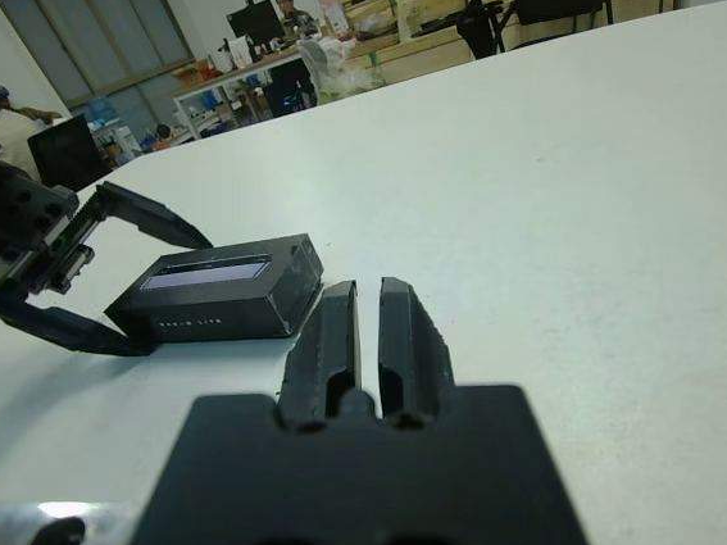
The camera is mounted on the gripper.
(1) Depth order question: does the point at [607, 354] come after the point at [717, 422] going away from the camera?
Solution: Yes.
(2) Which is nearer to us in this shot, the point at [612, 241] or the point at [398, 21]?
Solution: The point at [612, 241].
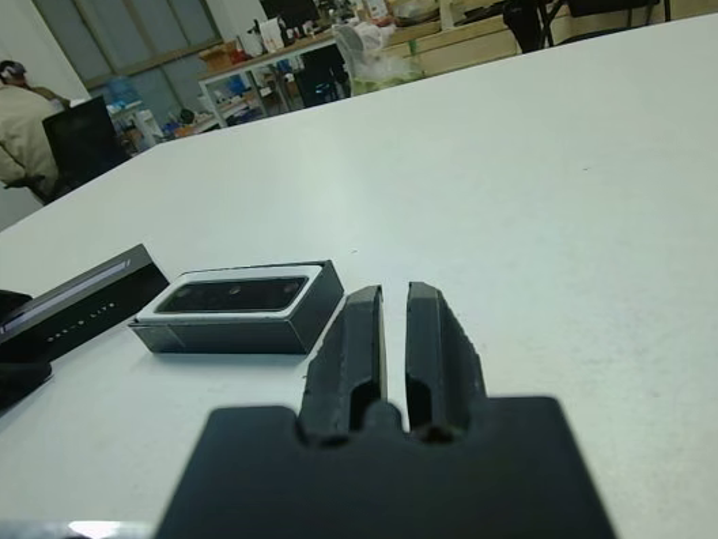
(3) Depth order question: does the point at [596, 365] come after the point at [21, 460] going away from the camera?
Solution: No.
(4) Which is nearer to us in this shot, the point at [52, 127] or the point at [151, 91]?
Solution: The point at [52, 127].
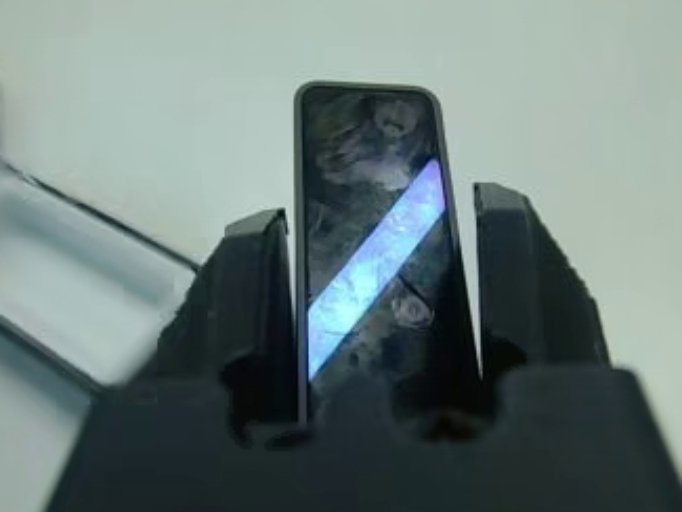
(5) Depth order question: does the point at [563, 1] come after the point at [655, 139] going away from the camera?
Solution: Yes.
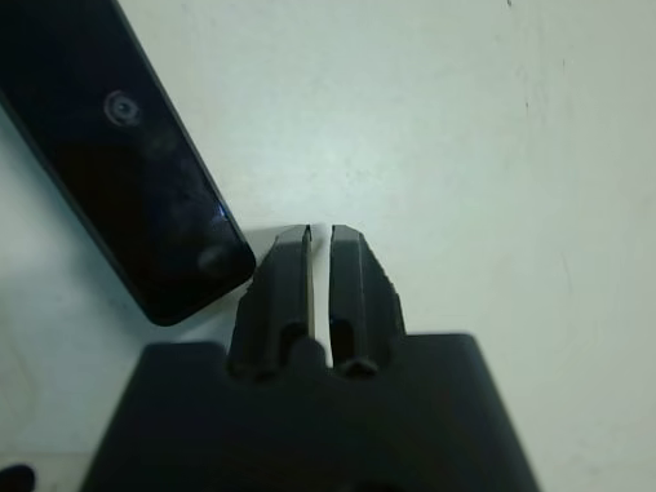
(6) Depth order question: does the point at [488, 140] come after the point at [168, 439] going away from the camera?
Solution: Yes.
